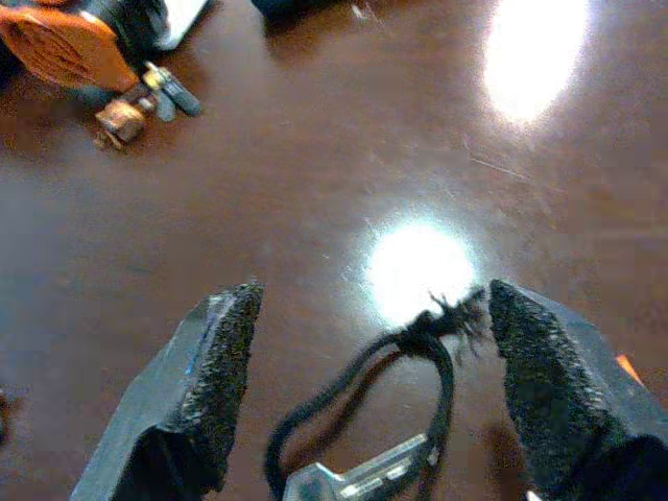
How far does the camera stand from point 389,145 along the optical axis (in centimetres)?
23.3

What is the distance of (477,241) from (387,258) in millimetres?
39

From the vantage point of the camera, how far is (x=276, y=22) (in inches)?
13.30

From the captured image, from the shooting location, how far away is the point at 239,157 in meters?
0.257

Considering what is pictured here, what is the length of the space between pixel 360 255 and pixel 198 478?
12.8 cm

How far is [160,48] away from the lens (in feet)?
1.063

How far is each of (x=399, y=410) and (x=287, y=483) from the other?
44 millimetres

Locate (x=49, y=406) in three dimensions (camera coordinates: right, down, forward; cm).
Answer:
(-12.7, 7.2, 18.7)

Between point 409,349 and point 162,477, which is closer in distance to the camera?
point 162,477

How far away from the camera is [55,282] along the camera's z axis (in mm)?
233

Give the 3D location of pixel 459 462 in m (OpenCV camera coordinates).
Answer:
(0.039, 0.068, 0.131)

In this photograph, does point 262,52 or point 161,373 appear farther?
point 262,52

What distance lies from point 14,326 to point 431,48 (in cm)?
29.5

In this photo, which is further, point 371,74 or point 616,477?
point 371,74

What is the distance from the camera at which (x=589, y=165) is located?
0.191m

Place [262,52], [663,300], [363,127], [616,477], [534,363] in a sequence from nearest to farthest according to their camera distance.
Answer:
[616,477]
[534,363]
[663,300]
[363,127]
[262,52]

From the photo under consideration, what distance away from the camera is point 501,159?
206 mm

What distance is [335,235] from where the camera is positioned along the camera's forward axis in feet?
0.672

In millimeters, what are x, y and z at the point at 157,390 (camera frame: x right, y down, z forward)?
(-31, 25, 73)

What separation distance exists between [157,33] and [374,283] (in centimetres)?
27.3

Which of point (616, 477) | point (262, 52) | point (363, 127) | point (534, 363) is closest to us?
point (616, 477)

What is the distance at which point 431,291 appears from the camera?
0.170 m

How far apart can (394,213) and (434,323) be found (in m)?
0.062
